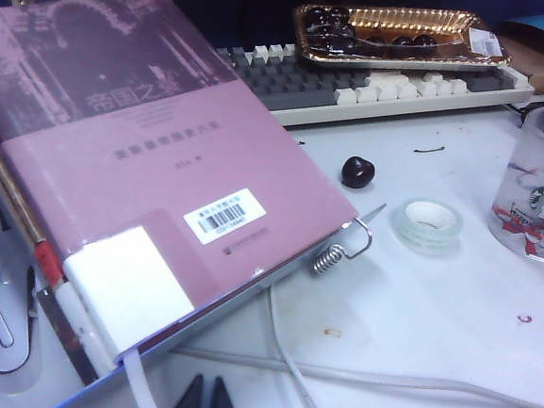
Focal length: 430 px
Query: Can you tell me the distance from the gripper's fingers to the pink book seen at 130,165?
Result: The pink book seen at 130,165 is 14.4 centimeters away.
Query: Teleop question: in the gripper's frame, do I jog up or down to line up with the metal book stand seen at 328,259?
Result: Go down.
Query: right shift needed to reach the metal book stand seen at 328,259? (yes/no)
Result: Yes.
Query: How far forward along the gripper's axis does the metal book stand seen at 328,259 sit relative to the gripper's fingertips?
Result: Roughly 16.0 centimeters ahead of the tips.
